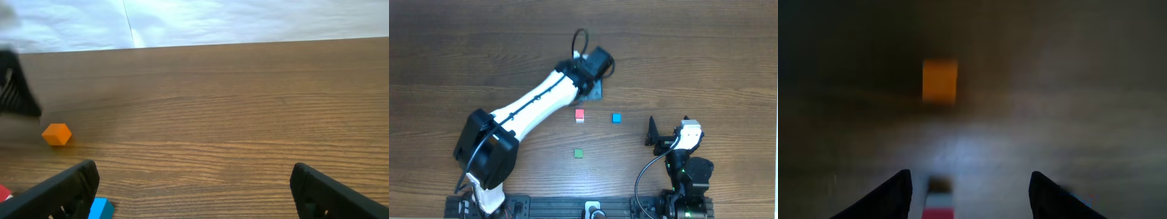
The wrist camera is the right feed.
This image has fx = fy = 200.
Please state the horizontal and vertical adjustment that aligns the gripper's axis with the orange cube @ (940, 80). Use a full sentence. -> To aim the arm at the orange cube @ (940, 80), jog it 0.03 m to the left and 0.03 m up.
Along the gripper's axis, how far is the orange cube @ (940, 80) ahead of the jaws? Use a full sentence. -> Only counting the approach direction, the orange cube @ (940, 80) is forward of the fingertip plane by 0.07 m.
